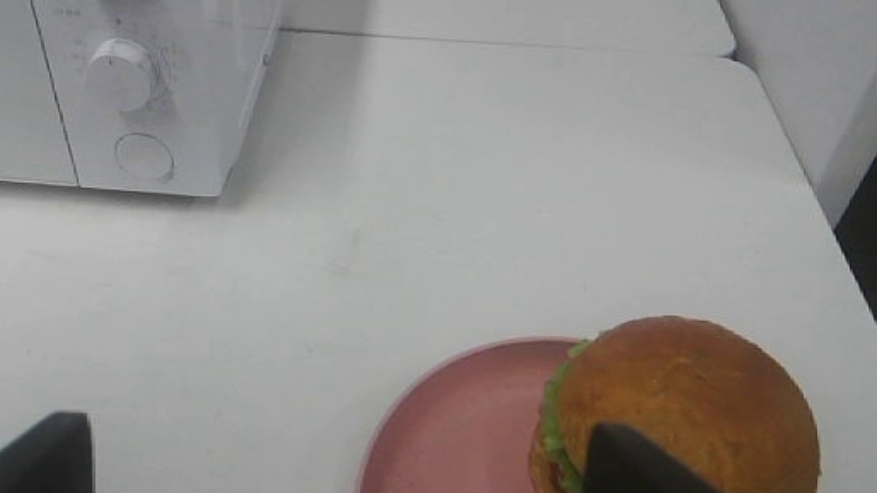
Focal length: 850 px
If the end effector travels 28 centimeters straight along where it's pointed, does it stop short of the burger seen at (679, 411)? (yes/no)
No

